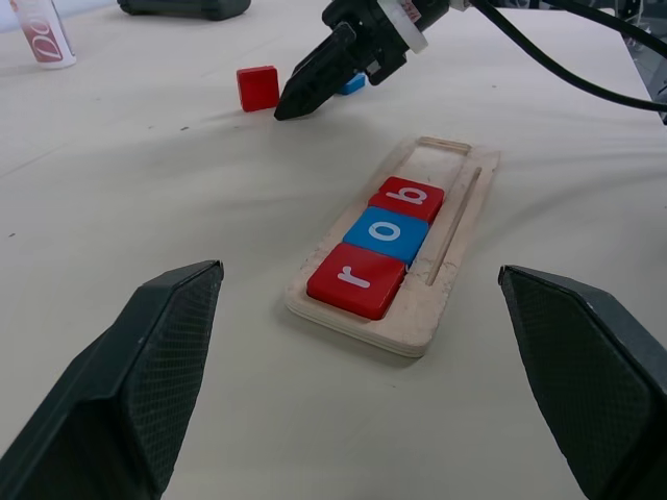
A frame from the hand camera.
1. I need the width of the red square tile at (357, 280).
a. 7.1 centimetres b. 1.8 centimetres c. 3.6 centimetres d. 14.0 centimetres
c
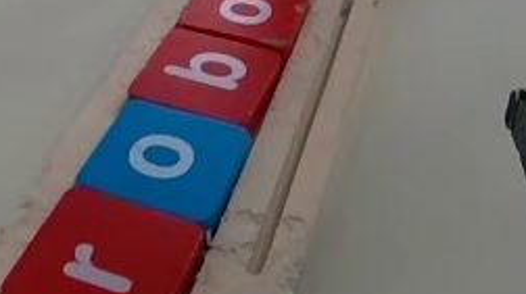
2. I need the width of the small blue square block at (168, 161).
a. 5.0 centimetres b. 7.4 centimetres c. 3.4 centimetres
c
